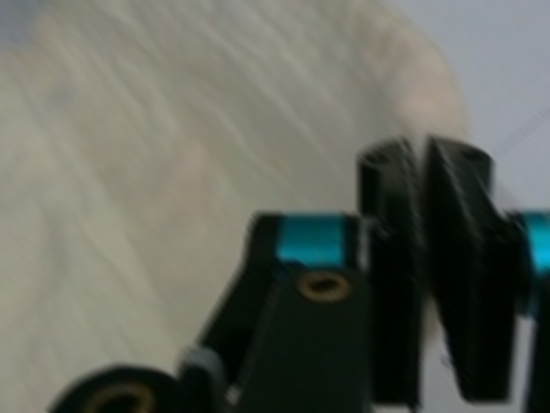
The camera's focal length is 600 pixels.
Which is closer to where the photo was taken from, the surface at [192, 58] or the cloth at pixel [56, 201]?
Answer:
It looks like the surface at [192, 58] is nearer.
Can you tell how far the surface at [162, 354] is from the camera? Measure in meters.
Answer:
0.213 m from the camera.
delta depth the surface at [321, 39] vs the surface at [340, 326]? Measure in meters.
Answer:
0.112 m more distance.
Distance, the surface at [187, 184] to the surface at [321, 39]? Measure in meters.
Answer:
0.096 m or so.
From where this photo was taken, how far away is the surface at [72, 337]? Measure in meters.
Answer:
That's 0.226 m.
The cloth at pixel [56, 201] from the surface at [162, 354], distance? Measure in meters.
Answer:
Estimated: 0.091 m.
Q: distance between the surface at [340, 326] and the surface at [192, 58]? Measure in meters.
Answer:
My estimate is 0.181 m.
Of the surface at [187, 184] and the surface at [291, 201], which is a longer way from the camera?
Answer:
The surface at [187, 184], it's more distant.
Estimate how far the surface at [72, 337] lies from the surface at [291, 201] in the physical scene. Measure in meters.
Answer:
Roughly 0.092 m in a straight line.
